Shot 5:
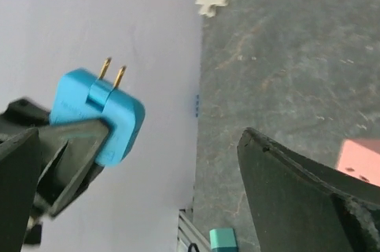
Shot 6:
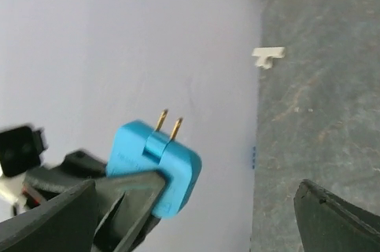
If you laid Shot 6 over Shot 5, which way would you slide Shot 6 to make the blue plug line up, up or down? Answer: up
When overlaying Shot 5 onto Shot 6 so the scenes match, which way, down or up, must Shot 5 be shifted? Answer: down
